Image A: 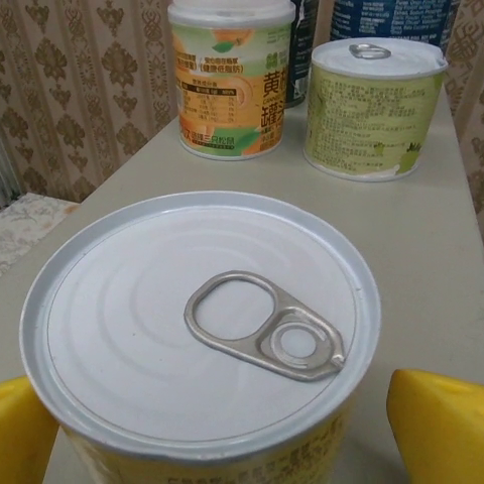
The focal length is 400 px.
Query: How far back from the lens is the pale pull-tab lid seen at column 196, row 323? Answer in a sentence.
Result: The camera sees the pale pull-tab lid seen at column 196, row 323 at a depth of 0.080 meters.
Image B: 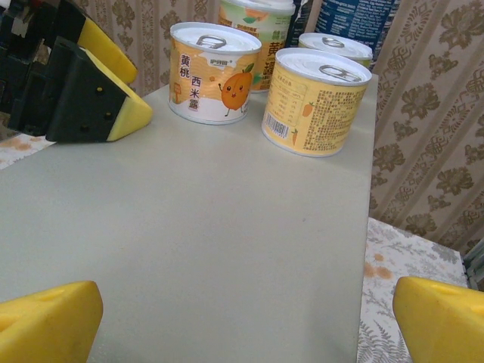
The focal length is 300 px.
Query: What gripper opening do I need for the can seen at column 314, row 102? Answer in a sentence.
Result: A gripper closing on the can seen at column 314, row 102 needs an opening of about 0.069 meters.
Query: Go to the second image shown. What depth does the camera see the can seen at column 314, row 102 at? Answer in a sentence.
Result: The camera is separated from the can seen at column 314, row 102 by 0.209 meters.
